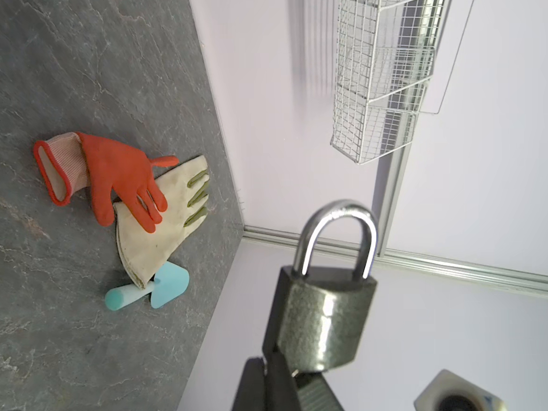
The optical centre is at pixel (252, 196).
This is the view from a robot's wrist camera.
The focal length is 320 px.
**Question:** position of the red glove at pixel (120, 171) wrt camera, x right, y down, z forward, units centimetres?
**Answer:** -16.7, -2.7, 38.1

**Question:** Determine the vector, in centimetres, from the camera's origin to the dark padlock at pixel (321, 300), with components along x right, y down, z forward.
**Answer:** 1.9, 3.0, 9.7

